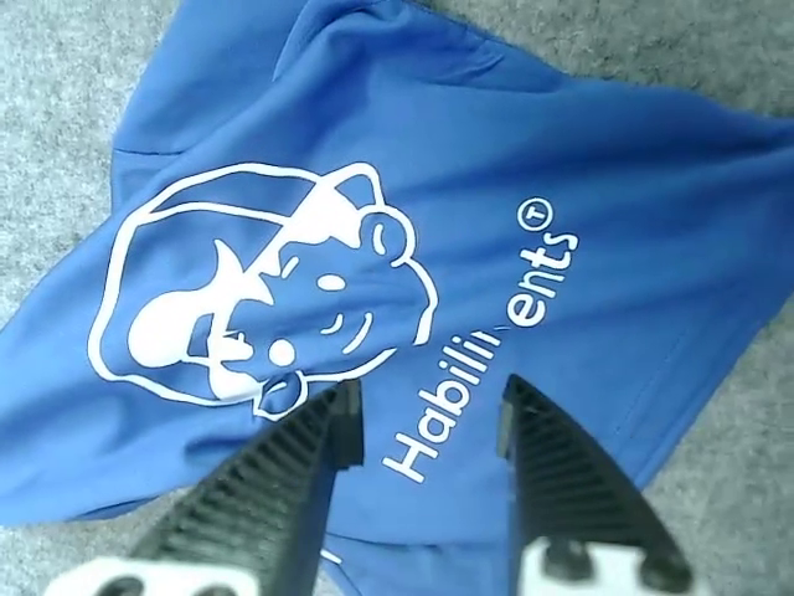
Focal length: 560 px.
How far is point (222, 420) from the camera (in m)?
0.228
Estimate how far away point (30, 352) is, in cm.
21.5
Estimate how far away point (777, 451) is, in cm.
22.3
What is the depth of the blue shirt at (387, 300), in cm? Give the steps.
Actual span ≈ 24.8 cm
Edge pixels: (85, 238), (727, 371)
Apparent span = √((727 − 85)² + (371 − 238)²) = 656 px
Distance from the camera = focal length × actual span / apparent span = 560 × 24.8 / 656 = 21.2 cm
